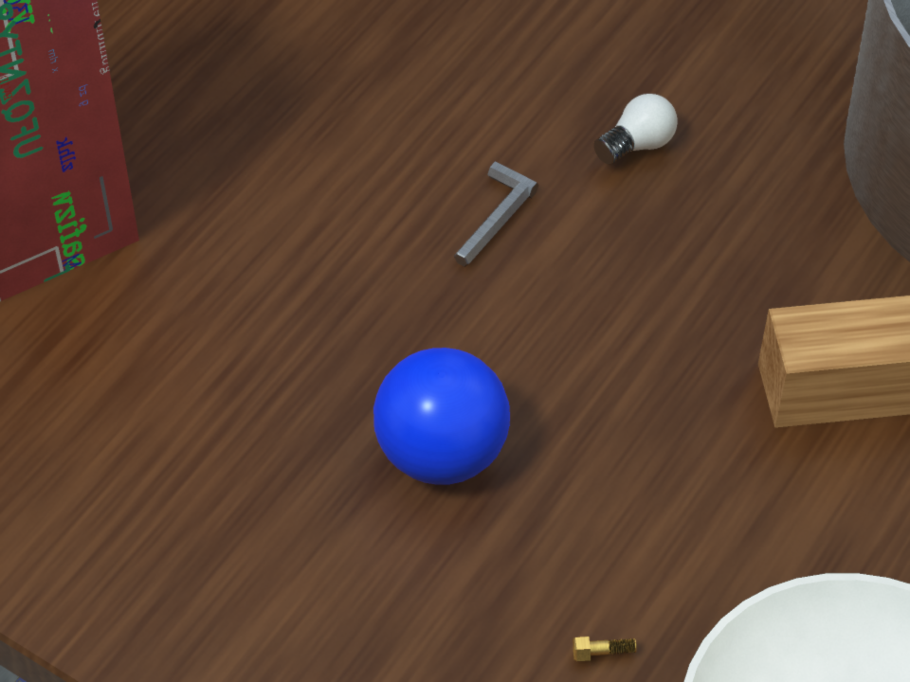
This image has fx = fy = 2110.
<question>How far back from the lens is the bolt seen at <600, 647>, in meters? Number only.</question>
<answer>0.835</answer>
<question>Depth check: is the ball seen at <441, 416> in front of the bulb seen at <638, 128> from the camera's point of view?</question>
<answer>Yep.</answer>
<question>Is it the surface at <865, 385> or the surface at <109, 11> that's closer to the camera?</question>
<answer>surface at <865, 385></answer>
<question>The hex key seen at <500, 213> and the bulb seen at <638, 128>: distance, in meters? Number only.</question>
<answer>0.078</answer>
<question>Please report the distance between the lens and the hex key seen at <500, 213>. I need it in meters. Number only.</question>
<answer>0.974</answer>
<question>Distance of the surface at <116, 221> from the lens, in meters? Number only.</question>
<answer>0.954</answer>
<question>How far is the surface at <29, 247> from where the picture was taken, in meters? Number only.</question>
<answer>0.935</answer>
